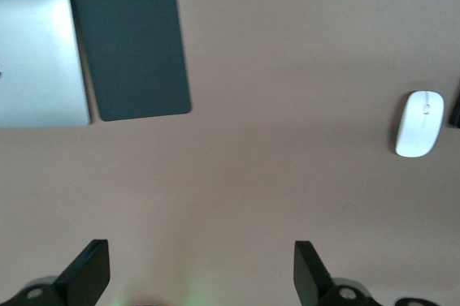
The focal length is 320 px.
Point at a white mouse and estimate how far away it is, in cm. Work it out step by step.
Pixel: (422, 118)
Endpoints: (412, 156), (428, 91)
Size in pixels = sqrt((428 - 412)^2 + (156 - 91)^2) = 67 px
True size ≈ 11.1 cm
Distance from the camera = focal length * true size / size in pixels = 320 * 11.1 / 67 = 53.0 cm
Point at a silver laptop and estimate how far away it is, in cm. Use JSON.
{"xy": [20, 77], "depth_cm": 51.5}
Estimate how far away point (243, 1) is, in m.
0.473
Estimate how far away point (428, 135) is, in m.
0.507
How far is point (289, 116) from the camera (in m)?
0.525
